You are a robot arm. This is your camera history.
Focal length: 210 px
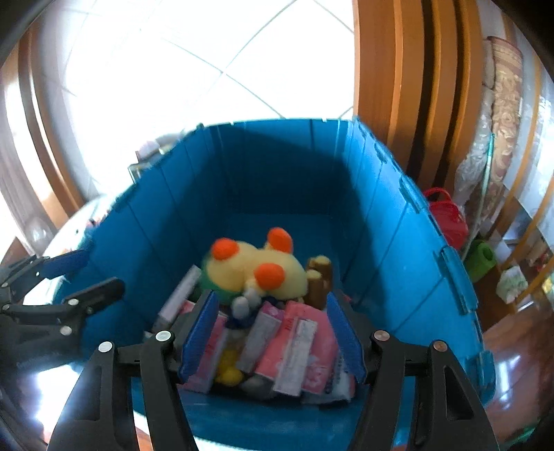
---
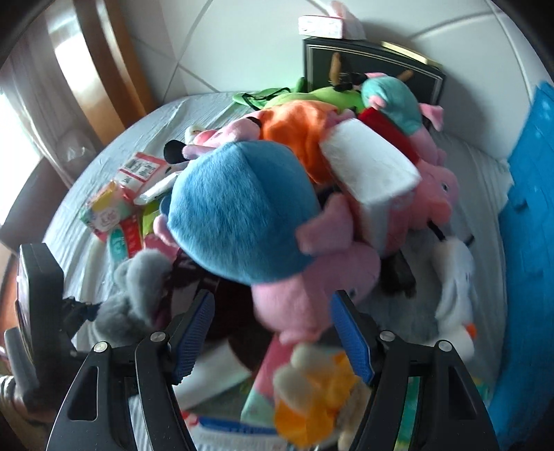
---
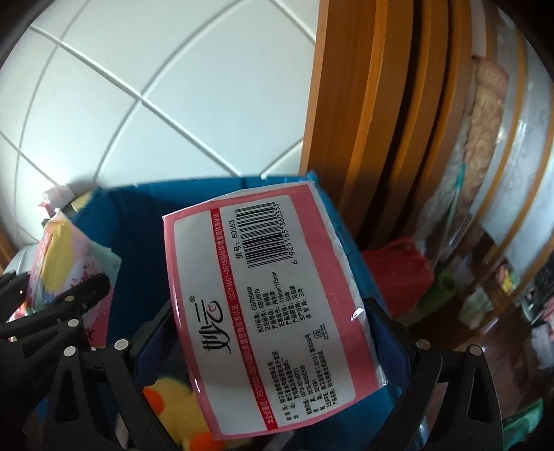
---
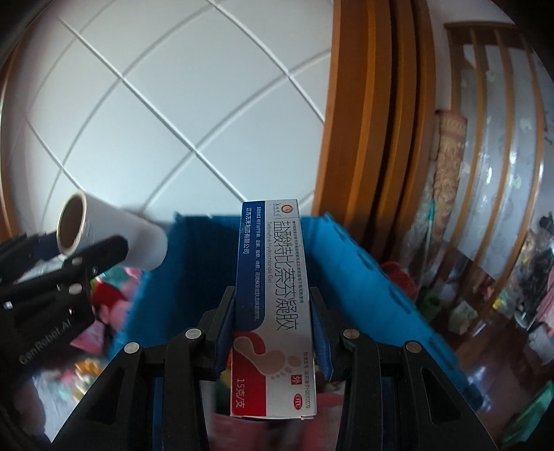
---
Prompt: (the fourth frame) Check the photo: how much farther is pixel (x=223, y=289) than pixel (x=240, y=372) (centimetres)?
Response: 51.1 cm

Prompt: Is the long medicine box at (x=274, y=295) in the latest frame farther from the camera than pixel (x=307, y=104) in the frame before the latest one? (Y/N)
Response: N

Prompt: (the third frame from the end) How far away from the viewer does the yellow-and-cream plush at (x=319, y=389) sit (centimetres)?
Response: 11.0 cm

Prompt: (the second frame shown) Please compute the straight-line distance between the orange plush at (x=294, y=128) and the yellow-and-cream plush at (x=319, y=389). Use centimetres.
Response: 20.9 cm

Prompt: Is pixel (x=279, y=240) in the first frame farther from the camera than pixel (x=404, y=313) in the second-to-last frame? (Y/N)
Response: N

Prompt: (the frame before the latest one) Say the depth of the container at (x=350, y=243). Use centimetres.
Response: 21.4 cm

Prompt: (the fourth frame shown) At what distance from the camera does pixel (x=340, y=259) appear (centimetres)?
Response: 46.7 cm

